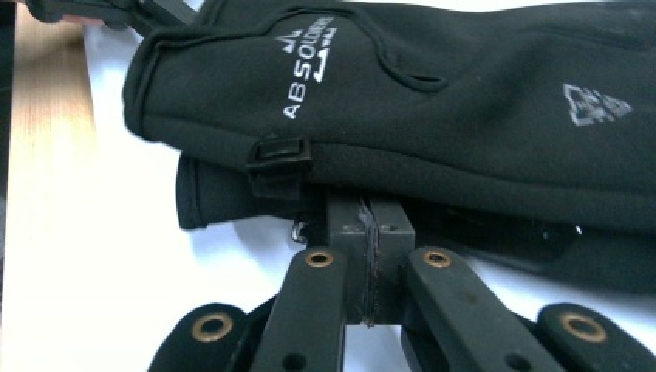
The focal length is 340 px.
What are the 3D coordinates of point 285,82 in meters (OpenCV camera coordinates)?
(-0.014, -0.034, 0.112)

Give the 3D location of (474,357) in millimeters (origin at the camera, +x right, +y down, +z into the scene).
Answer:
(20, 24, 46)

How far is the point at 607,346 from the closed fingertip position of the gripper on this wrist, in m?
0.072

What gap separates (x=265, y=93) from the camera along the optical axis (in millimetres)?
110

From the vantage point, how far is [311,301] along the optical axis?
0.191 ft

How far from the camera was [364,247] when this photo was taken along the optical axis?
0.077 metres

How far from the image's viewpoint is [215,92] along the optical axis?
0.338ft

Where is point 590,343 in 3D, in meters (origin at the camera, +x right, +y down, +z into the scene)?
(0.041, 0.024, 0.051)

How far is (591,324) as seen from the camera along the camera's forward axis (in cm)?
5.5

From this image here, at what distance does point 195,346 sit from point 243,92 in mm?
78

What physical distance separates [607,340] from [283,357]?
0.163 feet

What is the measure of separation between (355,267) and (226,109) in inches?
2.28

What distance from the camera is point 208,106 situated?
3.78 inches

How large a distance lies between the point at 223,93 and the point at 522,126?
0.287 feet

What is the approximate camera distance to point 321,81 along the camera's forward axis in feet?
0.322

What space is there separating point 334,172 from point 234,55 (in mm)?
60

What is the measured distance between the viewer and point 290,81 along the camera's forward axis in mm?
113

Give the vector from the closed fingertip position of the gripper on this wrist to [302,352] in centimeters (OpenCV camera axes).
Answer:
(-1.2, 1.7, -6.4)

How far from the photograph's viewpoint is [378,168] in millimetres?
88
